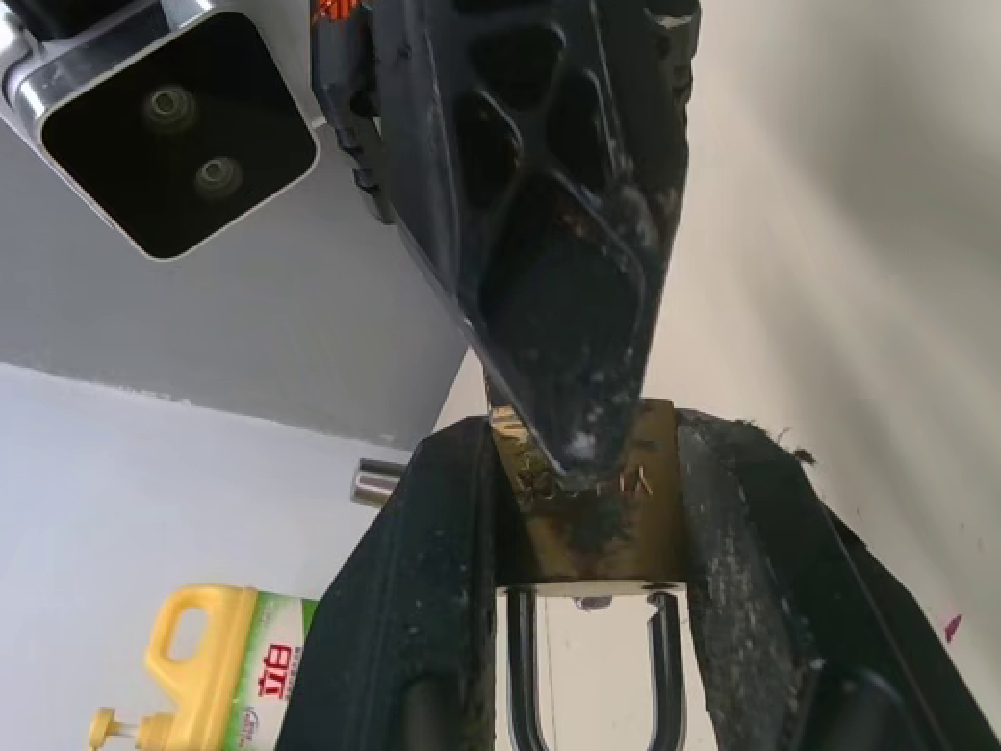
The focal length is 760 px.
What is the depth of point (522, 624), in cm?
9.5
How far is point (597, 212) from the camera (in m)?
0.071
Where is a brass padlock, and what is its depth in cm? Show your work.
Position in the image: (620, 532)
Opposite edges: (514, 498), (679, 489)
Size in pixels = sqrt((679 - 514)^2 + (498 - 489)^2) = 165 px
Physical size: about 1.9 cm
Depth = focal length * physical size / size in pixels = 760 * 1.9 / 165 = 8.8 cm
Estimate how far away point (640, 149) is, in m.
0.070
